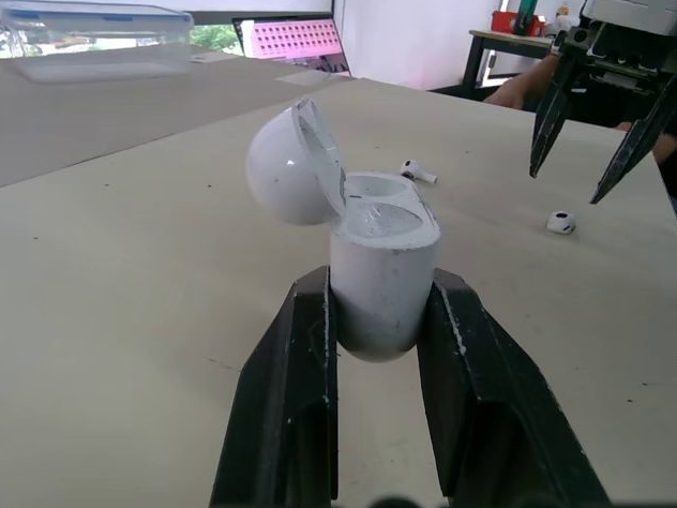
[request] What distance is there between the point at (126, 33) and the point at (226, 25), in inches?
[reply] About 22.5 inches
[request] Which of the two, the point at (274, 187) or the point at (391, 161), is further from the camera?
[reply] The point at (391, 161)
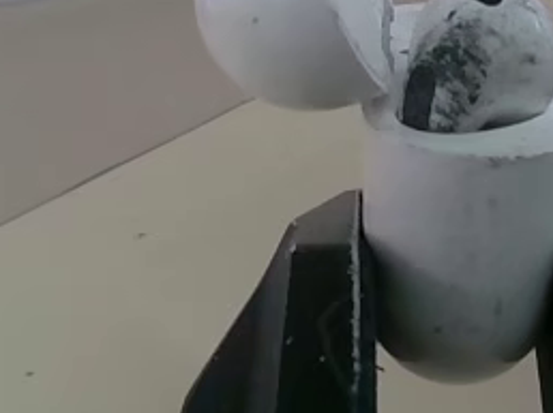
[request] What distance is there between the point at (168, 251) and the point at (496, 257), in inches?
[reply] About 8.0 inches
[request] Which of the two, the point at (496, 257) or the point at (3, 223), is further from the camera?
[reply] The point at (3, 223)
